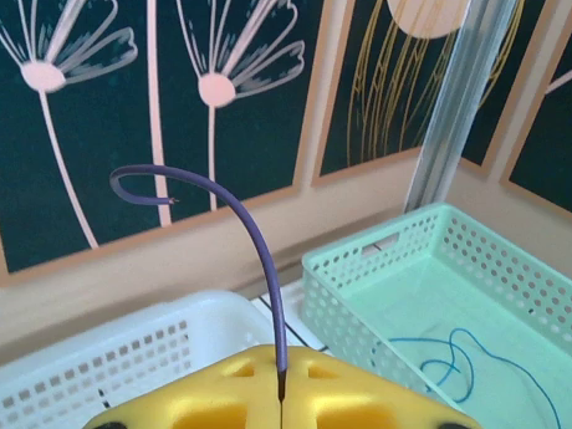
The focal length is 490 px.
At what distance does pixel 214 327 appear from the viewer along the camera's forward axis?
42.7 cm

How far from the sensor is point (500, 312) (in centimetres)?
61.1

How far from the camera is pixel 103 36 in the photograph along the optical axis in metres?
0.347

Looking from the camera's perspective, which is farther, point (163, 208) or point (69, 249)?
point (163, 208)

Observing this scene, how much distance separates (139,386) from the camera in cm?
40.8

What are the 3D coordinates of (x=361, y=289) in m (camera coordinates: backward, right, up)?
(-0.608, 0.092, -0.091)

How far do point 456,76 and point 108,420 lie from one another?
68.5 centimetres

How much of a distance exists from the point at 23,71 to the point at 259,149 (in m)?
0.242

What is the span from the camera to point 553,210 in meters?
0.646

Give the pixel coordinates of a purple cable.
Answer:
(253,228)

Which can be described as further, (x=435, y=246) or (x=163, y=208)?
(x=435, y=246)

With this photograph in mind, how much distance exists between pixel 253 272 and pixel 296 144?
0.173m

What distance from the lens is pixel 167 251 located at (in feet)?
1.648

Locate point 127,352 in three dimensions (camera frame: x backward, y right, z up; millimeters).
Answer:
(-392, -126, -109)

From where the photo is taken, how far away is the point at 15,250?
1.288ft

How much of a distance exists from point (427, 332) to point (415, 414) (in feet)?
1.746

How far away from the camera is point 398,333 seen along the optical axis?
560 mm

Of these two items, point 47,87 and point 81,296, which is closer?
point 47,87
